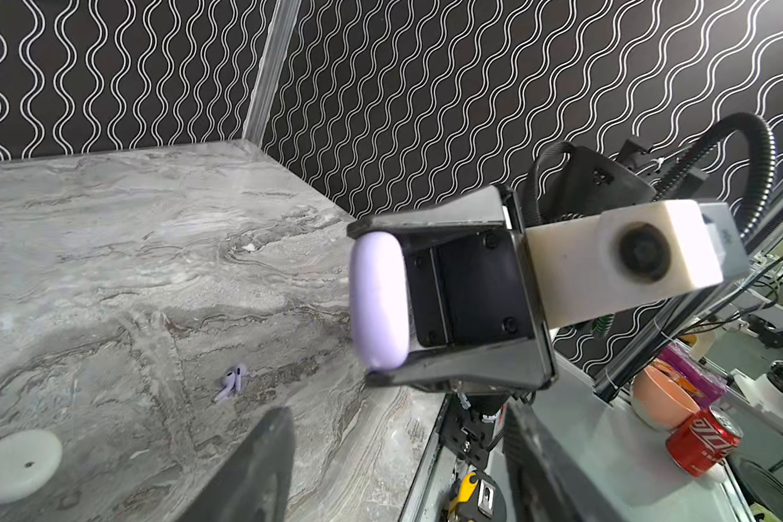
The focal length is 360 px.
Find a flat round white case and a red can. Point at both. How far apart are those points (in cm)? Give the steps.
Flat round white case: pixel (17, 466), depth ≈ 28.3 cm
Red can: pixel (703, 442), depth ≈ 64.4 cm
Offset in the image plane ≈ 85.6 cm
Depth offset = 64.4 - 28.3 = 36.1 cm
Straight-line distance = sqrt(offset in the image plane^2 + depth offset^2) = sqrt(85.6^2 + 36.1^2) = 92.9 cm
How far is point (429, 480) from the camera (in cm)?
44.9
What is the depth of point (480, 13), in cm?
70.4
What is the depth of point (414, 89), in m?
0.795
